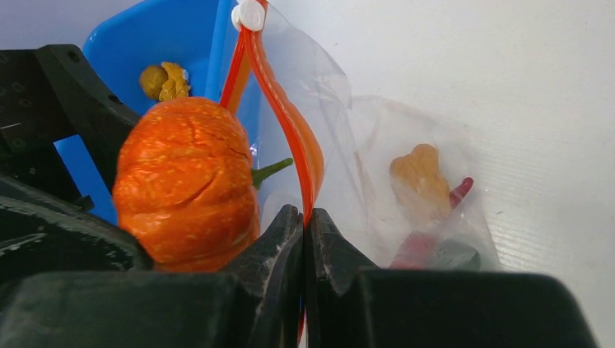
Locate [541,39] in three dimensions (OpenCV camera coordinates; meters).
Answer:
(0.240, -0.138, 0.358)

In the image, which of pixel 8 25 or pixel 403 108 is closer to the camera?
pixel 403 108

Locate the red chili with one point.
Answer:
[458, 191]

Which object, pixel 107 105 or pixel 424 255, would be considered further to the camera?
pixel 424 255

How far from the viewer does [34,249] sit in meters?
0.126

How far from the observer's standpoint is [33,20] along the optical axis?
54.2cm

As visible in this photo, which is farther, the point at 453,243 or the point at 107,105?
the point at 453,243

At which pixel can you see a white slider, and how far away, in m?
[249,16], 0.163 m

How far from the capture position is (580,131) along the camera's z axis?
317mm

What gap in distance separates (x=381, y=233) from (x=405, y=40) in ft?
0.793

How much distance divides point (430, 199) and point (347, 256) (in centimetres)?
27.5

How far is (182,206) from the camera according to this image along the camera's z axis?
13.3 centimetres

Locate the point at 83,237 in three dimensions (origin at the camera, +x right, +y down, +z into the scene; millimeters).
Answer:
(-78, 22, 123)

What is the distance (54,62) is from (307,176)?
6.37 inches

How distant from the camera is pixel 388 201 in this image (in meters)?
0.372

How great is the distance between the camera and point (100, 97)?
196mm

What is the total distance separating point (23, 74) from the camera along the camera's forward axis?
7.25 inches

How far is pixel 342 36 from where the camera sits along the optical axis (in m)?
0.486

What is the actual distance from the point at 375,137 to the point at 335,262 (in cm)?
33.1
